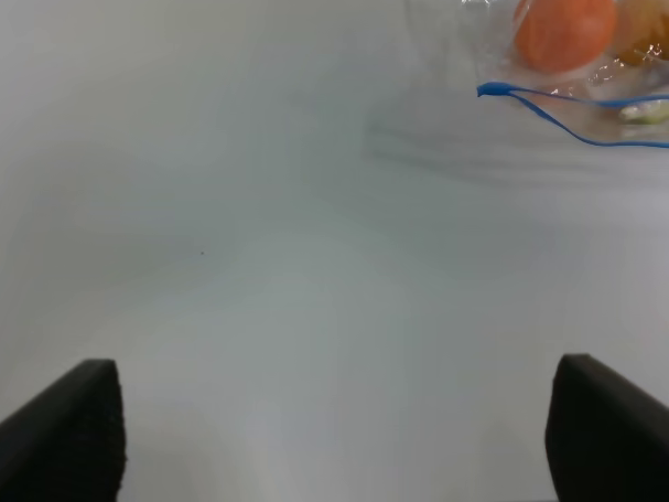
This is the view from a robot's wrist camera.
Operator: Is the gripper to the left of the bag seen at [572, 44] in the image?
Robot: Yep
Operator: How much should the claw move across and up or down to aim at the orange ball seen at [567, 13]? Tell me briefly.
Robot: Move 151 millimetres to the right and 41 millimetres up.
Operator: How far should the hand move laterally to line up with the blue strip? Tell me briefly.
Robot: Looks like 111 millimetres to the right.
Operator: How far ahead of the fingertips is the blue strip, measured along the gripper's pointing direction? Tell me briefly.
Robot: Still 349 millimetres.
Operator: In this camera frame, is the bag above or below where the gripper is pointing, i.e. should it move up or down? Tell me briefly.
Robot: Up, in the camera frame.
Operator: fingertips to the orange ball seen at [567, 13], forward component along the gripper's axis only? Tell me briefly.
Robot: Around 339 millimetres forward.
